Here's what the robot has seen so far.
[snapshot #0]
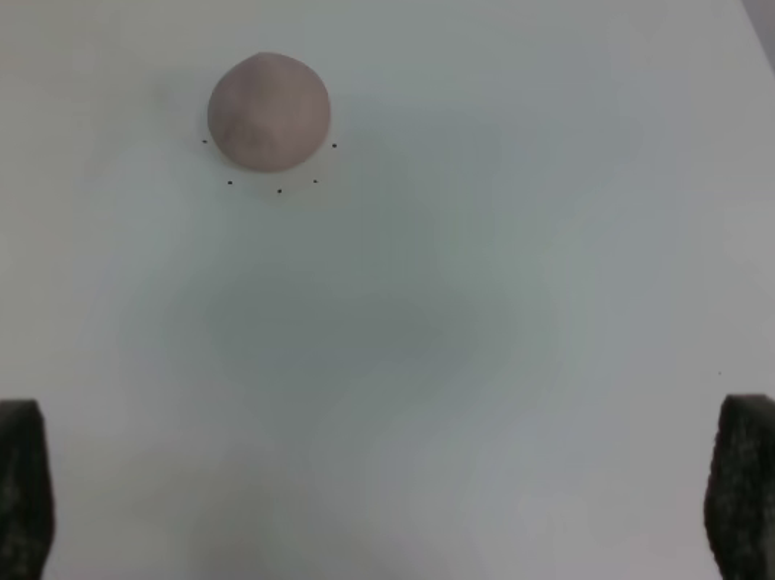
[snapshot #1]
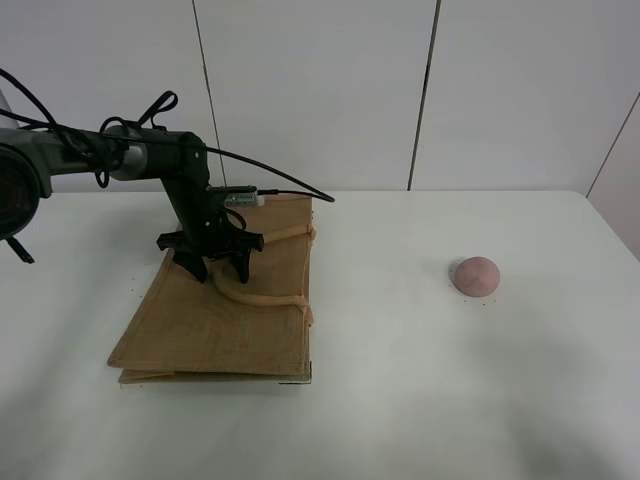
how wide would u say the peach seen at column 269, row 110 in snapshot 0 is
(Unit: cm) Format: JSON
{"estimate_cm": 6.8}
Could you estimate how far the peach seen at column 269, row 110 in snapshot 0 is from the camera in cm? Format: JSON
{"estimate_cm": 47.2}
